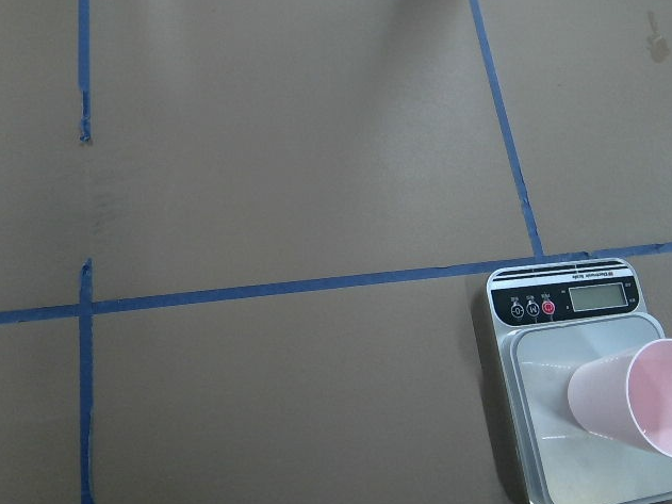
<question>Depth to the spot at pixel (564,184), please. A rough figure will do.</question>
<answer>Somewhere near 49 cm.</answer>
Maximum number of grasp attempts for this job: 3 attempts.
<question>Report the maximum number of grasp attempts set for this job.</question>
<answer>The maximum is 3 grasp attempts.</answer>
<question>Is it the spot at pixel (273,120) or the spot at pixel (308,416) that's closer to the camera?</question>
<answer>The nearer one is the spot at pixel (308,416).</answer>
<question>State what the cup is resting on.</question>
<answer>The cup is resting on the electronic scale.</answer>
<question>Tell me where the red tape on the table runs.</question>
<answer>The tape is blue, not red.</answer>
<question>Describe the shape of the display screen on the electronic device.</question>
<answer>The display screen is rectangular.</answer>
<question>What's the additional depth of the spot at pixel (317,152) compared with the spot at pixel (573,437)? A rough figure will do.</question>
<answer>Roughly 7 cm farther from the camera.</answer>
<question>What is the distance between the camera and the scale seen at (550,316)? A rough figure will do.</question>
<answer>Roughly 43 cm from the viewpoint.</answer>
